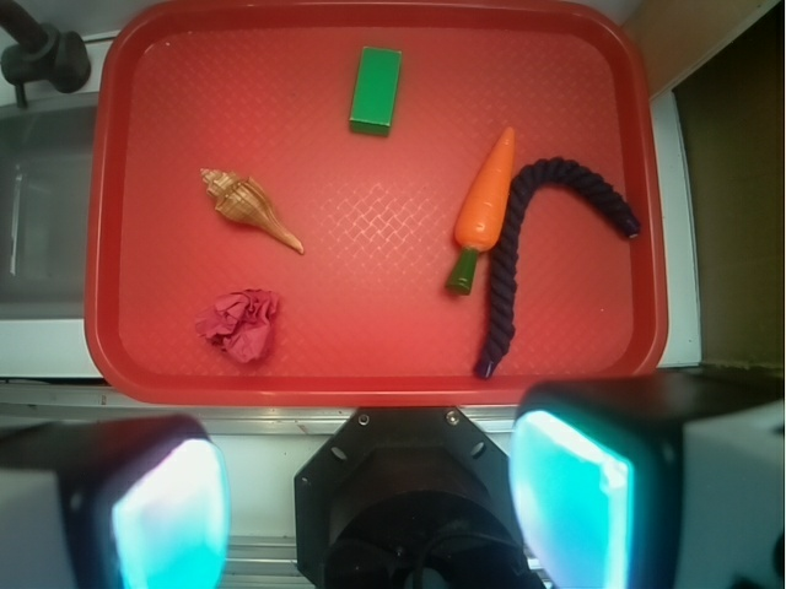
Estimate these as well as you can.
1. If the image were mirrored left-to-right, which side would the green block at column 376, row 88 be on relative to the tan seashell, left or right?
left
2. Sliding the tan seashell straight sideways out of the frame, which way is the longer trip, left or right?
right
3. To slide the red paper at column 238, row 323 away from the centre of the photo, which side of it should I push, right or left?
right
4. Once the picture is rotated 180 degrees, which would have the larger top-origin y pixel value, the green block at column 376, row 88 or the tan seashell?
the green block
